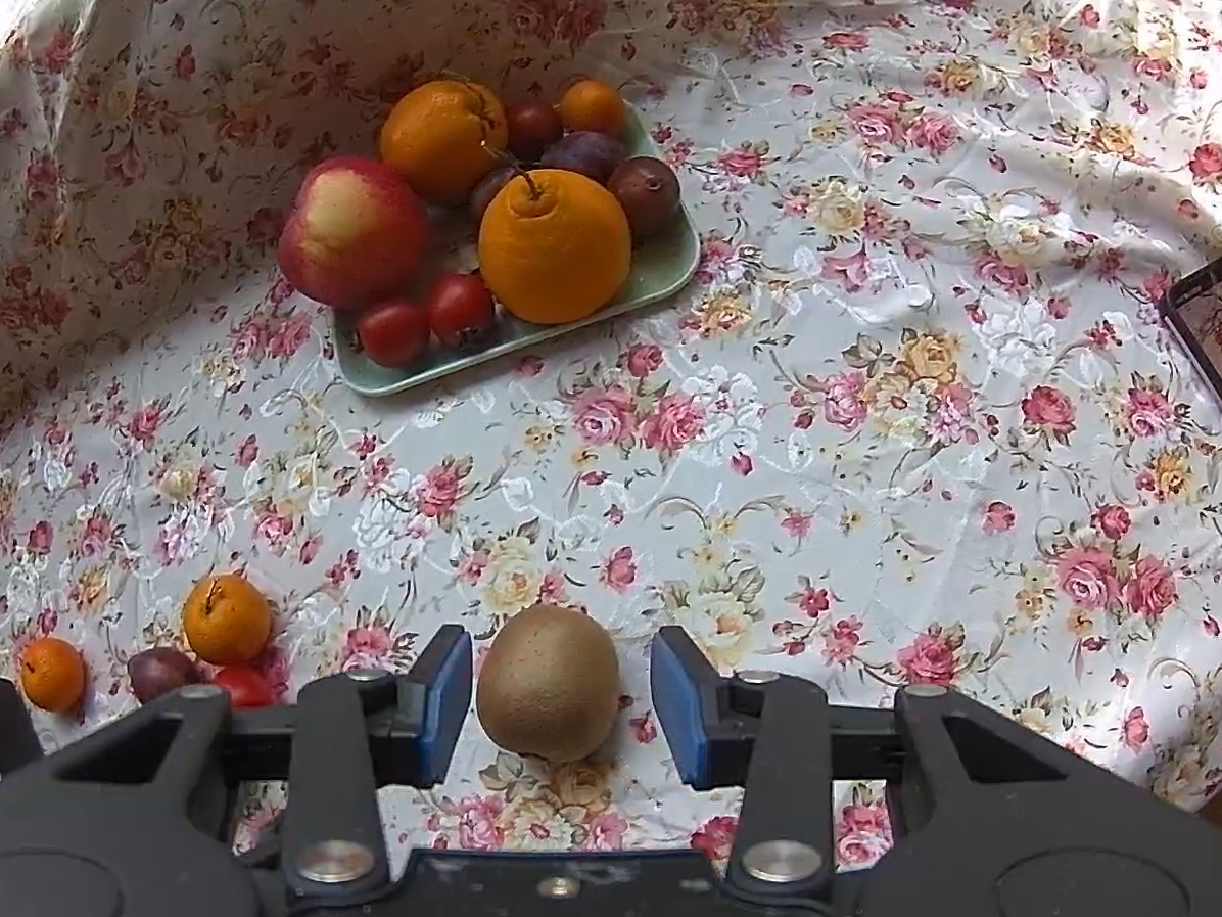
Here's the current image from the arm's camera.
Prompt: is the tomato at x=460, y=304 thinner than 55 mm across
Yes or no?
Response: Yes.

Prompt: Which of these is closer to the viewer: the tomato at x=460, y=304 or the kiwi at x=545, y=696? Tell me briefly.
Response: Looks like the kiwi.

